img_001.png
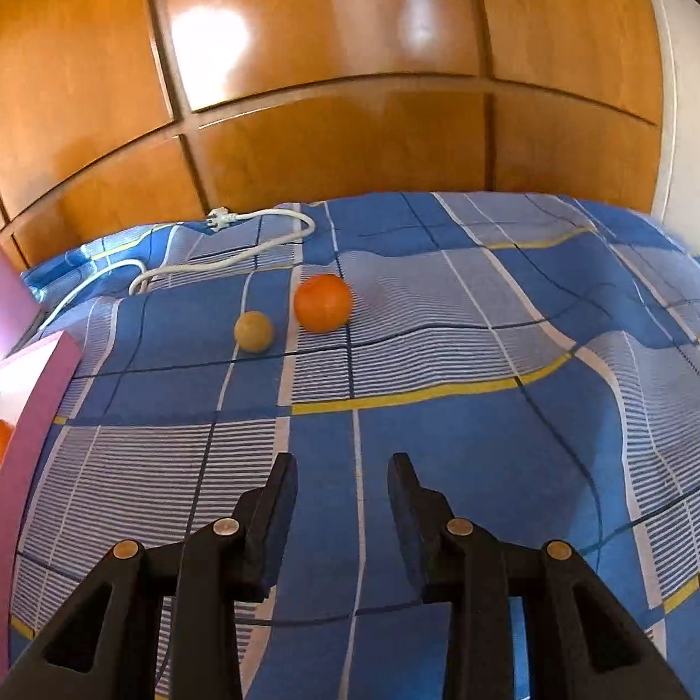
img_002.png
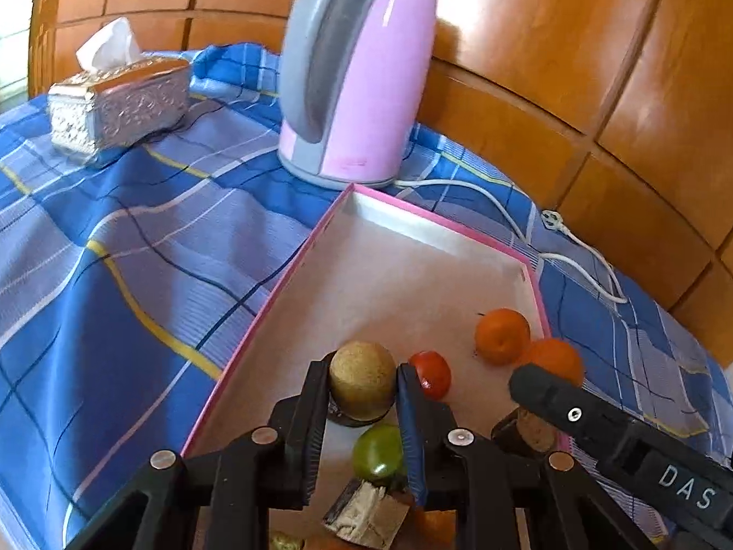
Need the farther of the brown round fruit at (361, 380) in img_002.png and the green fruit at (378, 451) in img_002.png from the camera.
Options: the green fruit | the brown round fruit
the green fruit
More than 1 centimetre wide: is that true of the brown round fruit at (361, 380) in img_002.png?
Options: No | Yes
Yes
